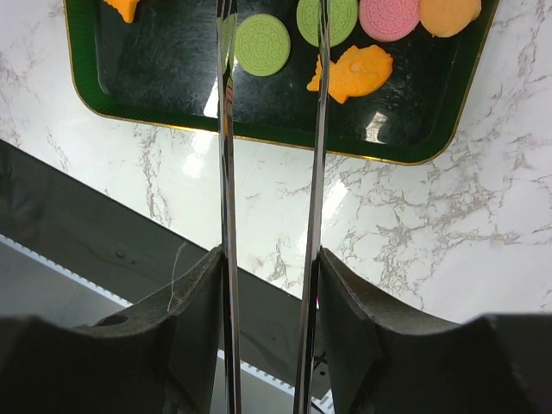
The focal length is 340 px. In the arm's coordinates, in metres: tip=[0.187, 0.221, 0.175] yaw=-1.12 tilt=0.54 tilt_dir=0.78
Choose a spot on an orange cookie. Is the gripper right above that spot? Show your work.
Orange cookie: pixel (445, 17)
Spot straight below the gripper: (307, 167)
Offset right in the image ~ 0.092 m
Offset up in the image ~ 0.113 m
Image right, in the arm's axes = (cos(yaw), sin(yaw)) = (cos(-1.12), sin(-1.12)) = (0.436, -0.900)
Image up, in the arm's axes = (-sin(yaw), cos(yaw)) = (0.900, 0.436)
Move = offset right * image right + offset up * image up = 0.092 * (0.436, -0.900) + 0.113 * (0.900, 0.436) = (0.142, -0.034) m
Goal = tip + move = (0.187, 0.221) + (0.142, -0.034) = (0.329, 0.187) m
Length of the move = sqrt(0.142**2 + (-0.034)**2) = 0.146 m
Lined up (within 0.02 m)? 0.146 >= 0.02, so no
